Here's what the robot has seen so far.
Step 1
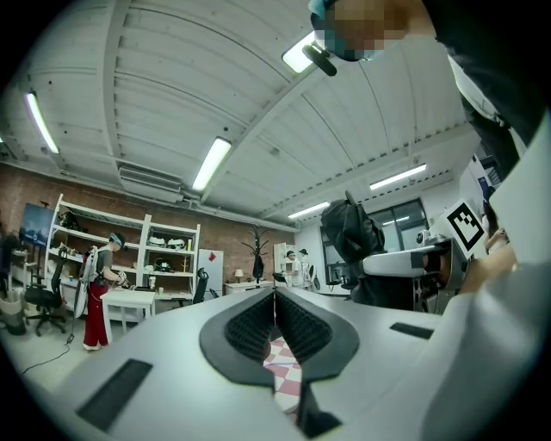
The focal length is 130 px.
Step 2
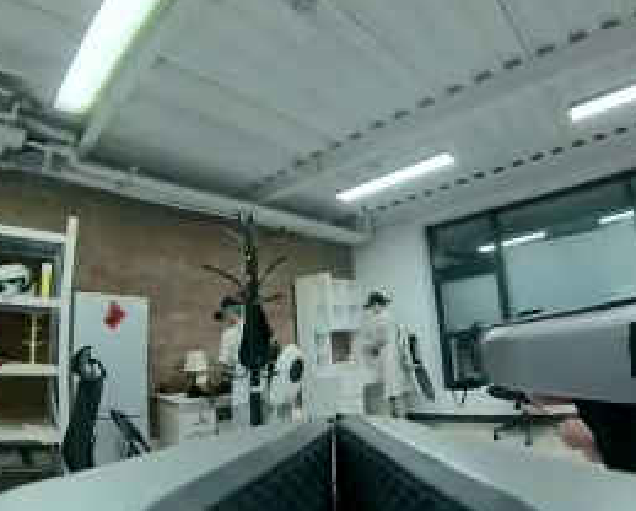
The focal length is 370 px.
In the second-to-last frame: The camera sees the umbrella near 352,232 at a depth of 0.2 metres.
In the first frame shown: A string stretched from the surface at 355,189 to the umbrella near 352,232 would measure 3.7 metres.
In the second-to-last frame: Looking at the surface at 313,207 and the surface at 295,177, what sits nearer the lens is the surface at 295,177.
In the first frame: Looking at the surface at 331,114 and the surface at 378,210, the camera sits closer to the surface at 331,114.
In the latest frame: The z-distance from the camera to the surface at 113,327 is 2.4 metres.
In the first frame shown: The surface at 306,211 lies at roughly 3.4 metres from the camera.
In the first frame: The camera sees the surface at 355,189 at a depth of 3.1 metres.
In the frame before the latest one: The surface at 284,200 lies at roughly 3.6 metres from the camera.
